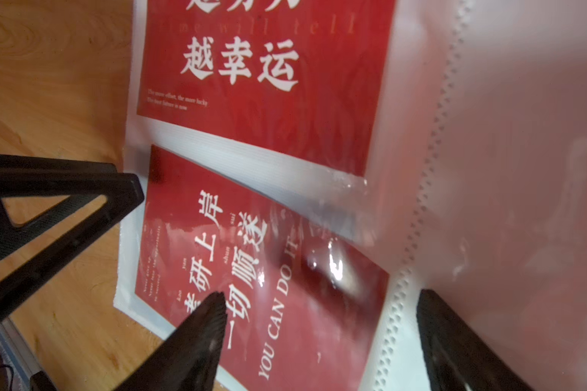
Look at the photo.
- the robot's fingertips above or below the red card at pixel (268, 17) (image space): Below.
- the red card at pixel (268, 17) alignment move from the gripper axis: Left 2.7cm / up 9.1cm.
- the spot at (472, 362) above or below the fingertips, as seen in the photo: Below.
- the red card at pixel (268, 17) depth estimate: 11.9cm.
